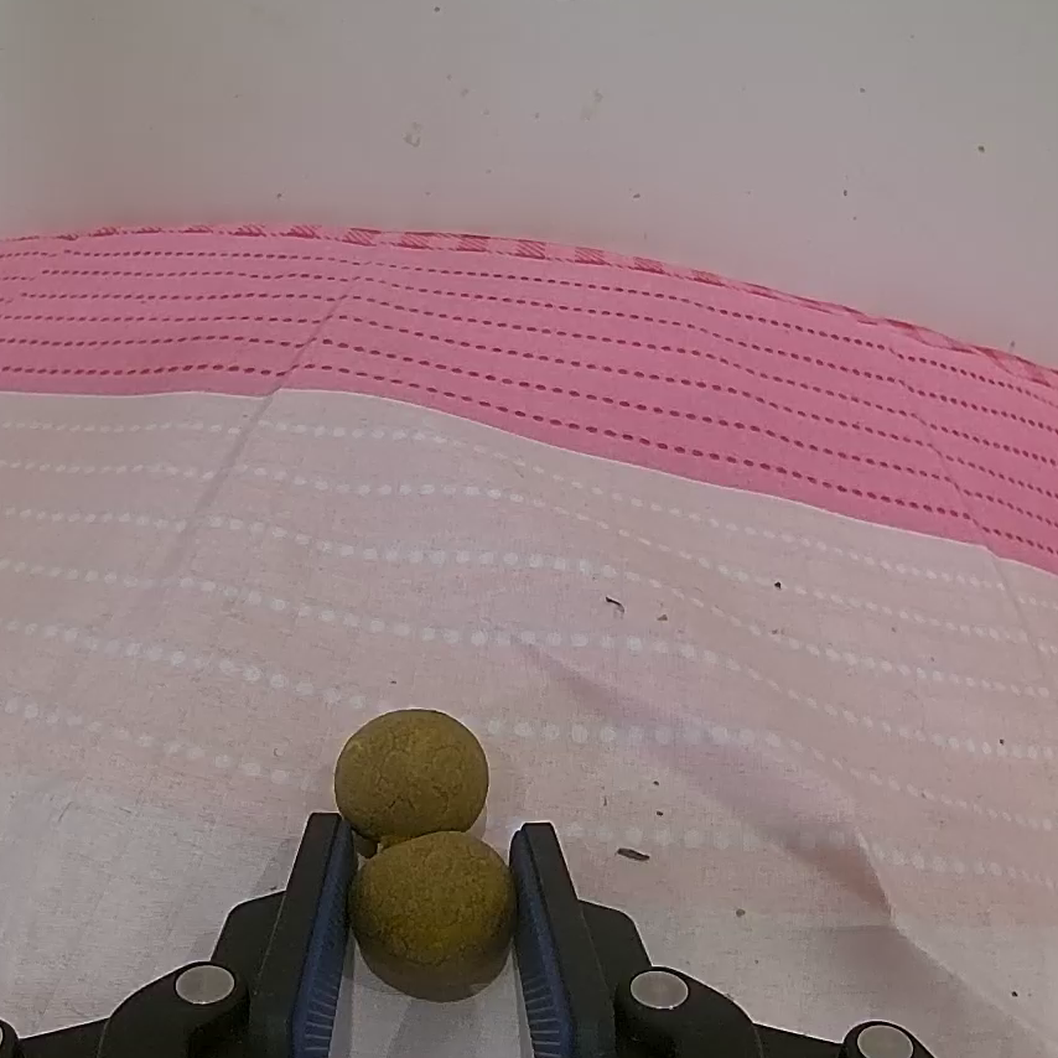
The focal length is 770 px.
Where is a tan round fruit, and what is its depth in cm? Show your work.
Pixel: (410, 776)
Edge pixels: (334, 784), (486, 762)
Apparent span = sqrt((486 - 334)**2 + (784 - 762)**2) = 154 px
Actual span ~ 2.5 cm
Depth = focal length * actual span / apparent span = 770 * 2.5 / 154 = 12.5 cm
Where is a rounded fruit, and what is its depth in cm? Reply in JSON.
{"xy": [431, 903], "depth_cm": 10.4}
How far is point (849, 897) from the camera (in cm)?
12.1
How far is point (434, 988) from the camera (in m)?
0.11
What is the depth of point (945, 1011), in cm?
10.3
